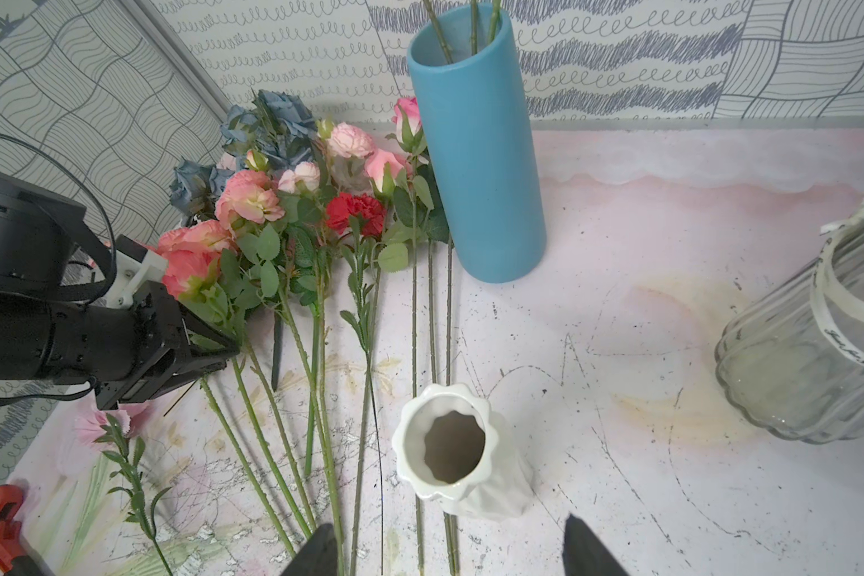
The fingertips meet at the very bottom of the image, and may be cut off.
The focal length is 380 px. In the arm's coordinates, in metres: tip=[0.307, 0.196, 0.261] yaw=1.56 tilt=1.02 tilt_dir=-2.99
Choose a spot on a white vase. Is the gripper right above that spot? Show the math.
White vase: pixel (437, 438)
Where the gripper would land: (526, 558)
Gap right in the picture ≈ -0.029 m
Gap up in the picture ≈ 0.049 m
Picture right, in the arm's axes = (cos(yaw), sin(yaw)) = (cos(1.56), sin(1.56)) = (0.011, 1.000)
Picture up, in the arm's axes = (-sin(yaw), cos(yaw)) = (-1.000, 0.011)
Move = gap right × picture right + gap up × picture up = -0.029 × (0.011, 1.000) + 0.049 × (-1.000, 0.011) = (-0.049, -0.028) m
New position = tip + move = (0.307, 0.196) + (-0.049, -0.028) = (0.258, 0.168) m
Distance to move = √((-0.049)² + (-0.028)²) = 0.056 m
Lined up (within 0.02 m)? 0.056 ≥ 0.02, so no
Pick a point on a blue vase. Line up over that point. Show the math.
Blue vase: pixel (470, 94)
Where the gripper would land: (526, 558)
Gap right in the picture ≈ 0.006 m (measured parallel to the ground, though from here the point appears left of the landing spot)
Gap up in the picture ≈ 0.242 m
Picture right, in the arm's axes = (cos(yaw), sin(yaw)) = (cos(1.56), sin(1.56)) = (0.011, 1.000)
Picture up, in the arm's axes = (-sin(yaw), cos(yaw)) = (-1.000, 0.011)
Move = gap right × picture right + gap up × picture up = 0.006 × (0.011, 1.000) + 0.242 × (-1.000, 0.011) = (-0.242, 0.009) m
New position = tip + move = (0.307, 0.196) + (-0.242, 0.009) = (0.065, 0.205) m
Distance to move = √((-0.242)² + 0.009²) = 0.242 m
Already lined up (within 0.02 m)? 0.242 ≥ 0.02, so no
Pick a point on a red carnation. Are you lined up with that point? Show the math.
Red carnation: pixel (362, 205)
Where the gripper would land: (526, 558)
Gap right in the picture ≈ -0.148 m
Gap up in the picture ≈ 0.332 m
Picture right, in the arm's axes = (cos(yaw), sin(yaw)) = (cos(1.56), sin(1.56)) = (0.011, 1.000)
Picture up, in the arm's axes = (-sin(yaw), cos(yaw)) = (-1.000, 0.011)
Move = gap right × picture right + gap up × picture up = -0.148 × (0.011, 1.000) + 0.332 × (-1.000, 0.011) = (-0.334, -0.144) m
New position = tip + move = (0.307, 0.196) + (-0.334, -0.144) = (-0.027, 0.052) m
Distance to move = √((-0.334)² + (-0.144)²) = 0.364 m
Lined up (within 0.02 m)? 0.364 ≥ 0.02, so no
